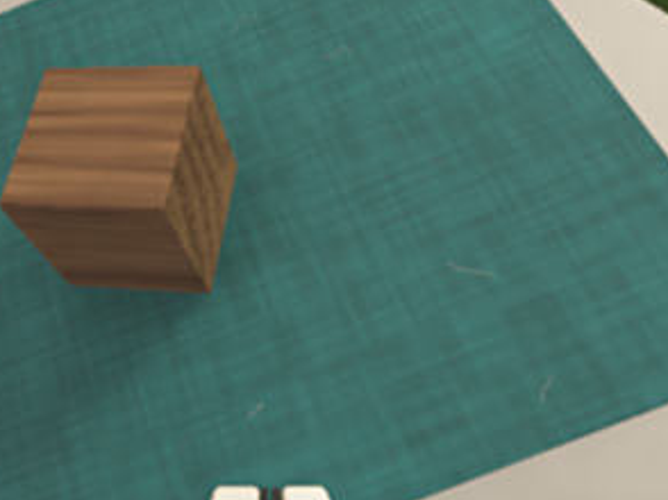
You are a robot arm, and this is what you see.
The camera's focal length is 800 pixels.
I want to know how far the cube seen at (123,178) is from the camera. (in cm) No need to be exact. about 25 cm
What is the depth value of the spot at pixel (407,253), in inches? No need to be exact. about 11 in
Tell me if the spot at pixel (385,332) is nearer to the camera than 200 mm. no
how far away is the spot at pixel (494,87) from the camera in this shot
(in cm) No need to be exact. about 32 cm
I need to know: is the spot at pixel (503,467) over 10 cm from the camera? yes
